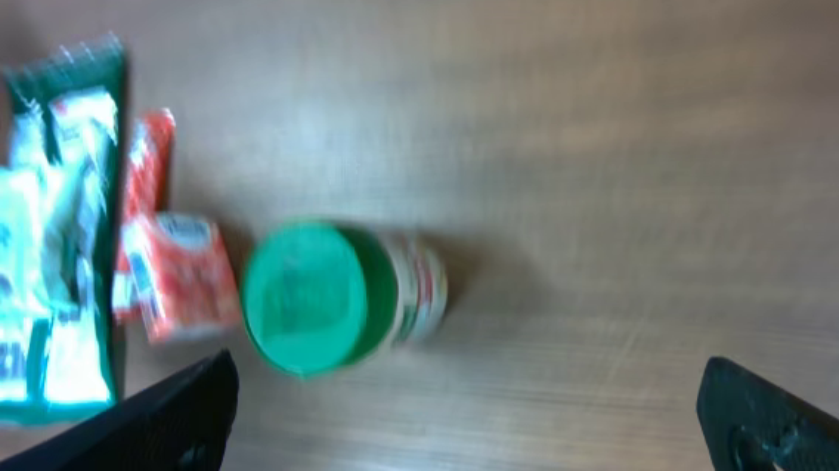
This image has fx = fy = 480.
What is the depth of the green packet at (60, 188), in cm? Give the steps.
True size ≈ 31.2 cm
Opposite edges: (54, 421), (65, 47)
Size in the image = √((65 - 54)² + (421 - 47)²) = 374 px
Distance from the camera = focal length · true size / size in the image = 480 · 31.2 / 374 = 40.0 cm
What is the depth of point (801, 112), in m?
0.21
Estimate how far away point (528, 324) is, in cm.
24.6
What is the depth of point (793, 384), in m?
0.20
